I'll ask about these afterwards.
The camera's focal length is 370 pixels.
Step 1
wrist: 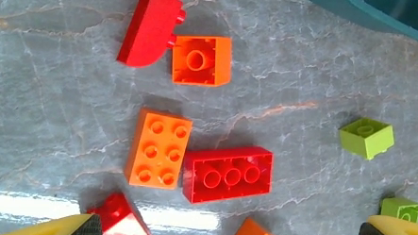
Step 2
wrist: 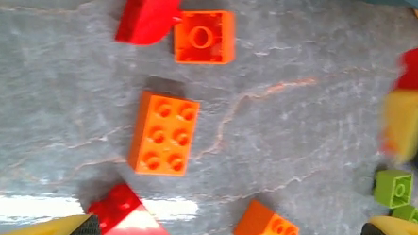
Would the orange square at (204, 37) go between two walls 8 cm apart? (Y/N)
Y
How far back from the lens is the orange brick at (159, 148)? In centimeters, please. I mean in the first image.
The distance from the camera to the orange brick at (159, 148) is 24.0 cm.
